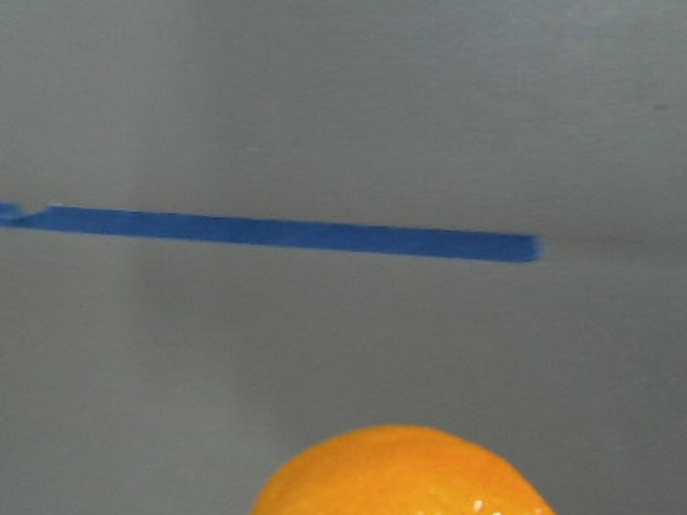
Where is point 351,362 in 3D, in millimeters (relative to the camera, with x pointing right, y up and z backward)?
(3, -38, -236)

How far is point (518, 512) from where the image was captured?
0.14m

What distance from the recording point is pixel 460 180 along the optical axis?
23.5 centimetres

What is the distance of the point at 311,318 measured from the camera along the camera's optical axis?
0.24 m

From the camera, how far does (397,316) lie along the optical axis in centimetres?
23.5

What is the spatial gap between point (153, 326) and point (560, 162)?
0.16 metres

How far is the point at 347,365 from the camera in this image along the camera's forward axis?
0.24 m

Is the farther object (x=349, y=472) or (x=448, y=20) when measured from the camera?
(x=448, y=20)

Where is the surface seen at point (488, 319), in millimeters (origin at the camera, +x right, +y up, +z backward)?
(50, -22, -230)

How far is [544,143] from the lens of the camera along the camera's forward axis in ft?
0.76

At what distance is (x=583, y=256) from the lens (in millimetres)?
227

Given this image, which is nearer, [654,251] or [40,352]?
[654,251]

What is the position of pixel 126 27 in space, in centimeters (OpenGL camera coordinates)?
(-8.6, 9.1, -26.1)

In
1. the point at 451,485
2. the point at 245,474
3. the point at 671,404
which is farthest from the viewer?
the point at 245,474

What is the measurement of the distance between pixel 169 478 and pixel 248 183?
0.11 m

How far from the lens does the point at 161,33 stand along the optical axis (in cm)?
25.8

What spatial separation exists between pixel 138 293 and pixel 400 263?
0.10 metres

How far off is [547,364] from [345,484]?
0.365 feet

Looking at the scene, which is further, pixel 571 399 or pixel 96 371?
pixel 96 371

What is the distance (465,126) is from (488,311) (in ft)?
0.22

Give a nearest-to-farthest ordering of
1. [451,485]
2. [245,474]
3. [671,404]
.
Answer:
[451,485]
[671,404]
[245,474]

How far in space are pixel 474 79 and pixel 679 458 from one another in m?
0.15

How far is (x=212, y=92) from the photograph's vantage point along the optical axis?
253 mm
